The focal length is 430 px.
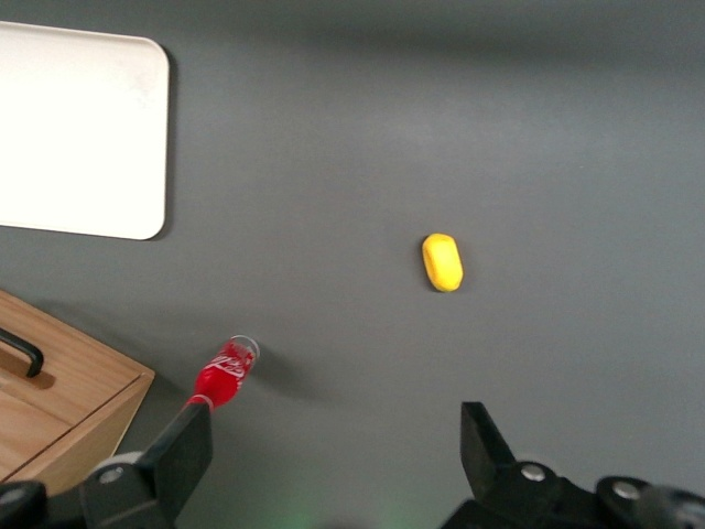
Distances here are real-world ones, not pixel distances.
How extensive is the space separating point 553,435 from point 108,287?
2.340ft

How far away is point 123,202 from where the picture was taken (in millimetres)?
592

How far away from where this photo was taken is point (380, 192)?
23.37 inches

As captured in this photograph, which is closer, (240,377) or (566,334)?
(240,377)

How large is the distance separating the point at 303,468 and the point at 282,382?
14.9 centimetres

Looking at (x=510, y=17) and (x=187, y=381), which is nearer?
(x=510, y=17)

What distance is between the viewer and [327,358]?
636 millimetres

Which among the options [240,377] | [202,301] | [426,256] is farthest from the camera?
[202,301]

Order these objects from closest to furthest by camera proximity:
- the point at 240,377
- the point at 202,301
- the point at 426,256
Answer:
1. the point at 240,377
2. the point at 426,256
3. the point at 202,301

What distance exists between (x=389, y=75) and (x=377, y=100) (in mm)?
36

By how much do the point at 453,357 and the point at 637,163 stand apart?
378mm

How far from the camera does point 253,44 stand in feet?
1.835

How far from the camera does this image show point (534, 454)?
26.21 inches

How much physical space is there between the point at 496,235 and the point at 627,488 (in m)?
0.544

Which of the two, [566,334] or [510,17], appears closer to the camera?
[510,17]

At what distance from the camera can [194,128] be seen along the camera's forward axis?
578 millimetres

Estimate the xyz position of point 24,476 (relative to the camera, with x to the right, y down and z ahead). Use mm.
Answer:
(-312, 198, 394)

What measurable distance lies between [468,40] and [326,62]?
0.627 feet

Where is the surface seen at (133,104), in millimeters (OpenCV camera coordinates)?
(-304, -218, 571)

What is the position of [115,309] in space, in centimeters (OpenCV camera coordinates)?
(-35.9, 6.5, 62.3)

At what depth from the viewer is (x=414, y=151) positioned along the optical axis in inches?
23.00

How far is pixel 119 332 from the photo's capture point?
0.629 meters

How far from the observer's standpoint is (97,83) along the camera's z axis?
567 millimetres
